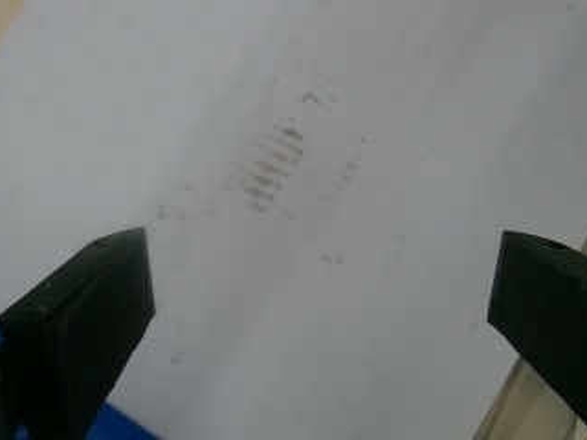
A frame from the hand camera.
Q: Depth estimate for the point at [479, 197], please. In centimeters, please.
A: 31.7 centimeters.
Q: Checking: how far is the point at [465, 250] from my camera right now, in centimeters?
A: 31.3 centimeters.
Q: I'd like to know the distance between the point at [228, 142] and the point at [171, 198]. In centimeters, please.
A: 6.6 centimeters.
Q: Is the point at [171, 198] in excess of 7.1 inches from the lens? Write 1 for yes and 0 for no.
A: 1
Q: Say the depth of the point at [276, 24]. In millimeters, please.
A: 337 millimeters.
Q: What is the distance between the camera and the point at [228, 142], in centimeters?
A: 32.7 centimeters.
